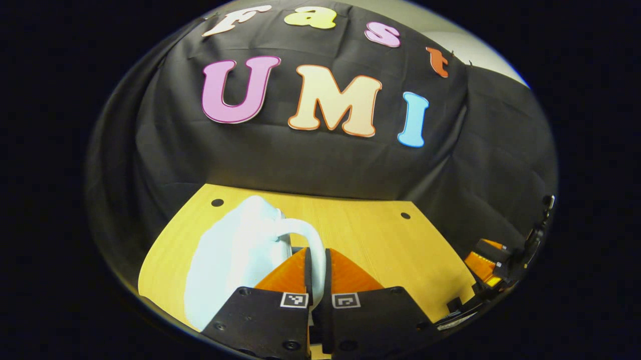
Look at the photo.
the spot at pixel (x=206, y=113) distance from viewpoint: 467 mm.
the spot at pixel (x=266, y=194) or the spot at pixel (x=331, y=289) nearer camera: The spot at pixel (x=331, y=289).
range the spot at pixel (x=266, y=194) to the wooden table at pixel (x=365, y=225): 467 mm.
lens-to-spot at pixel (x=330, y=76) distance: 463 mm.
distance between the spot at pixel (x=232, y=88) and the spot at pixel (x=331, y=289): 690 mm.
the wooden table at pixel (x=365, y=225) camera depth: 628 mm.
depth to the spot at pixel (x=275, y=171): 662 mm.
